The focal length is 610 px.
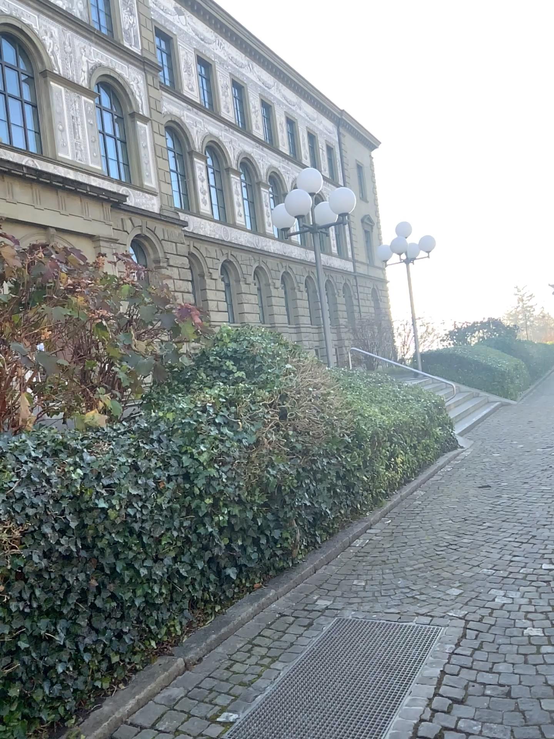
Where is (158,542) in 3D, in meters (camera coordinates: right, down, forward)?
(-0.65, 1.01, 3.42)

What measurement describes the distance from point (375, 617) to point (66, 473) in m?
1.98

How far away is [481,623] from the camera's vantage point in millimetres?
3400

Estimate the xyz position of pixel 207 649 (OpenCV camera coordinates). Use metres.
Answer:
(-0.37, 1.58, 3.36)

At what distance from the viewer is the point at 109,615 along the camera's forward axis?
10.1 feet

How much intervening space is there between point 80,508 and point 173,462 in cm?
80

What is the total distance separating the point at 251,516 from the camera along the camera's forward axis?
442cm

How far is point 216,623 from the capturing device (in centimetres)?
364

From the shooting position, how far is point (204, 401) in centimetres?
423

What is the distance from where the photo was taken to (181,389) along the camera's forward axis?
458 centimetres

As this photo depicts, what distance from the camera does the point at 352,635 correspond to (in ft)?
11.2

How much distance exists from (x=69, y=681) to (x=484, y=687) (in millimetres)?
1886

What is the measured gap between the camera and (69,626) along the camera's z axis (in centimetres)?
284

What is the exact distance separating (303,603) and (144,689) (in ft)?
4.14

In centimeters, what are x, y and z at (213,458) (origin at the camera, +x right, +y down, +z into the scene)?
(-42, 66, 416)

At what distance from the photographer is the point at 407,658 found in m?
3.09
